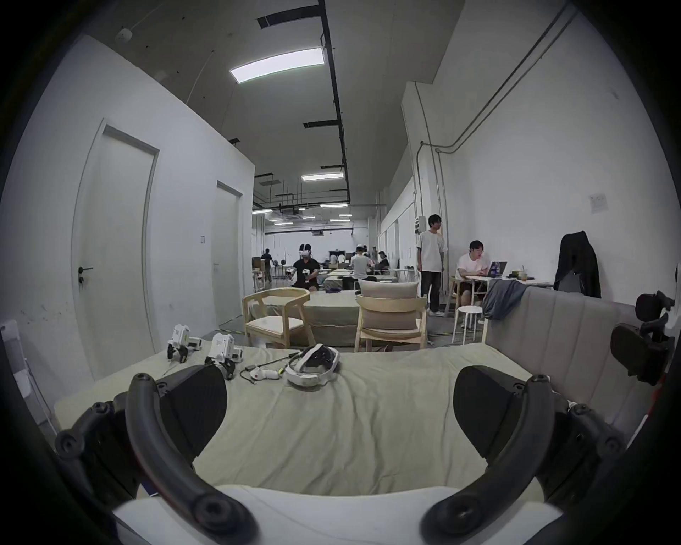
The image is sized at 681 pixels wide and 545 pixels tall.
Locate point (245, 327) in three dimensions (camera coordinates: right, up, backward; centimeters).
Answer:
(-85.4, -49.2, -165.5)

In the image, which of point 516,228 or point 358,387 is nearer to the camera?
point 358,387

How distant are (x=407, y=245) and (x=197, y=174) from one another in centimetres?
502.8

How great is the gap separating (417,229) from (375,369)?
12.150 ft

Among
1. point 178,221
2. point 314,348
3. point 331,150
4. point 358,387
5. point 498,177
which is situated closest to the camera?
point 358,387

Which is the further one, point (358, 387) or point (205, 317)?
point (205, 317)

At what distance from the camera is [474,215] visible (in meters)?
2.923

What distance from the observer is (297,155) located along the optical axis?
6942mm

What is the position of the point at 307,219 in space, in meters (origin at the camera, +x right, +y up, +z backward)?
(-1.329, 2.147, -7.807)

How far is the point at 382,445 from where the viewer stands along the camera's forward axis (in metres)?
0.413

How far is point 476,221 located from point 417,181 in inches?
69.58

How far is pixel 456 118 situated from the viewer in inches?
108.12

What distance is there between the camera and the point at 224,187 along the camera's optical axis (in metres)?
2.800

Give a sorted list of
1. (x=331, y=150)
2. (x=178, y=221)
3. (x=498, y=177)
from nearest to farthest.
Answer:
(x=178, y=221) → (x=498, y=177) → (x=331, y=150)

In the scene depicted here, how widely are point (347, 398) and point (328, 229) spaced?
290.22 inches

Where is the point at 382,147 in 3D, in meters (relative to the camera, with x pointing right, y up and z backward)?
(1.537, 4.630, -6.384)

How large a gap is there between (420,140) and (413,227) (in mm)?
2096

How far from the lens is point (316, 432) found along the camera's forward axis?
1.550 ft

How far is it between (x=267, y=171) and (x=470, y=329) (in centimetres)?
926.6

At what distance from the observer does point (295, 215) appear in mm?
7806

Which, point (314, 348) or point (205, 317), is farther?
point (205, 317)

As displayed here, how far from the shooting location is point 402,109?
4.204 m

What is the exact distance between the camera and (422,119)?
3341mm
